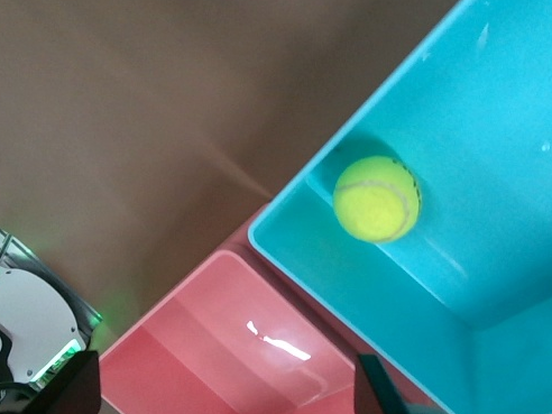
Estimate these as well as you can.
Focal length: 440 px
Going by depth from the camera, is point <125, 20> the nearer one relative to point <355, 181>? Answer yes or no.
No.

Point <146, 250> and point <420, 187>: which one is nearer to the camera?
Point <420, 187>, by the look of it.

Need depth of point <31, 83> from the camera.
0.440 m.

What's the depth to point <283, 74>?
It's roughly 0.362 m from the lens.

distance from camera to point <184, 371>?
Depth: 0.559 m.

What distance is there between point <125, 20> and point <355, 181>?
That's roughly 0.247 m.

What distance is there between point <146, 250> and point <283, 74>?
Somewhere around 0.274 m.

